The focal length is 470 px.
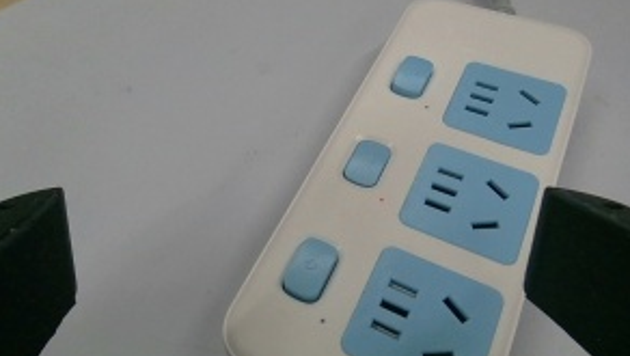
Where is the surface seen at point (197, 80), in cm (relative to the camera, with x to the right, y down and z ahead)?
(-5.6, -4.6, 21.9)

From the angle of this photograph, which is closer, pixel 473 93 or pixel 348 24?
pixel 473 93

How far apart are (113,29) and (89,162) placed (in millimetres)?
87

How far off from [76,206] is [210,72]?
0.09 metres

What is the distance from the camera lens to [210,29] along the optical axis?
0.784 feet

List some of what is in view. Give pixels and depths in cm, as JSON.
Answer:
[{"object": "power strip", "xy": [413, 231], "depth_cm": 14.1}]

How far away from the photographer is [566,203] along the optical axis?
0.290 feet

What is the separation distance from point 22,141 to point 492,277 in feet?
0.65

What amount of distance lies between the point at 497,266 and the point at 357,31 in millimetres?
143

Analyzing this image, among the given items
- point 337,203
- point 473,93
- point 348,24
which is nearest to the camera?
point 337,203

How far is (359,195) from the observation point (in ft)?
0.49

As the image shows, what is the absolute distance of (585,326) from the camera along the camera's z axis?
0.09 metres

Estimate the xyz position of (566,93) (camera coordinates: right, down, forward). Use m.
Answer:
(0.086, -0.029, 0.173)

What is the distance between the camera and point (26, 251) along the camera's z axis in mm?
71

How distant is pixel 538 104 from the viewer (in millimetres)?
170

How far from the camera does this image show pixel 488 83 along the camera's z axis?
0.18 m

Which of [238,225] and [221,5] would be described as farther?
[221,5]

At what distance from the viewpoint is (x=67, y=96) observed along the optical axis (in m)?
0.21
